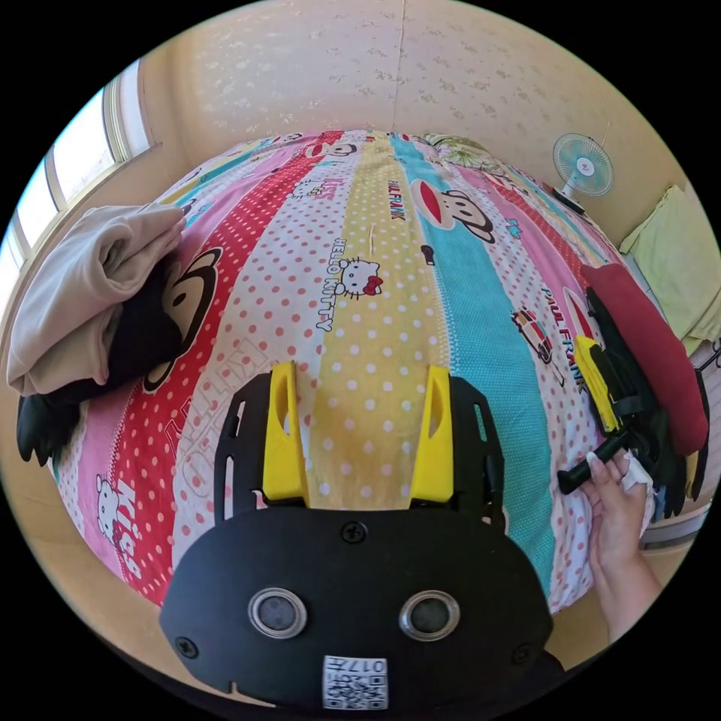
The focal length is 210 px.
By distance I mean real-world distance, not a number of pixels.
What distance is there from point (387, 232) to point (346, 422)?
232mm

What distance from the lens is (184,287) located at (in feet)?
0.632

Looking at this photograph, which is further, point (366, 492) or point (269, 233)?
point (269, 233)

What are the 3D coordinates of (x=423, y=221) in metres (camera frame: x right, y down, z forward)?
(0.087, -0.210, 0.255)

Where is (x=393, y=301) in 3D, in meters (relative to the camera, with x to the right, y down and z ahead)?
(0.028, -0.060, 0.185)

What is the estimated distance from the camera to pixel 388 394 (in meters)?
0.149

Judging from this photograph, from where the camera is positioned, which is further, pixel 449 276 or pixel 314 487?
pixel 449 276

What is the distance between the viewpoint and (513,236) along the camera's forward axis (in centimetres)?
28.0

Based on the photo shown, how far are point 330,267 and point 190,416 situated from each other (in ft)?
0.610

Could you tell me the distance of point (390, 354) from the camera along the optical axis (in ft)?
0.533

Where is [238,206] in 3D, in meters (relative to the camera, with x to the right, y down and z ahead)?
(-0.215, -0.278, 0.264)

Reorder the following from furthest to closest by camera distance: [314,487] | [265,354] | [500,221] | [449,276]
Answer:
[500,221], [449,276], [265,354], [314,487]

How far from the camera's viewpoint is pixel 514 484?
125 millimetres

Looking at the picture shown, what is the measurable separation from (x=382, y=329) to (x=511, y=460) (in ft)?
0.489

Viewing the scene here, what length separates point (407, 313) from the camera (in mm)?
180

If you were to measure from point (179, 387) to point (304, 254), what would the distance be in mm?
181

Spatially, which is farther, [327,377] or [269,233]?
[269,233]

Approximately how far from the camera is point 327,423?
5.45 inches

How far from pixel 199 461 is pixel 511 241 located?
0.497 metres

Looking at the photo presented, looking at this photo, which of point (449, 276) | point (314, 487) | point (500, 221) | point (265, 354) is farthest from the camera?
point (500, 221)

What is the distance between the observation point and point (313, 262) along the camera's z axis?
0.658ft

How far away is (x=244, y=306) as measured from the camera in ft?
0.576

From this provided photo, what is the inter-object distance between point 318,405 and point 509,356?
17.7cm
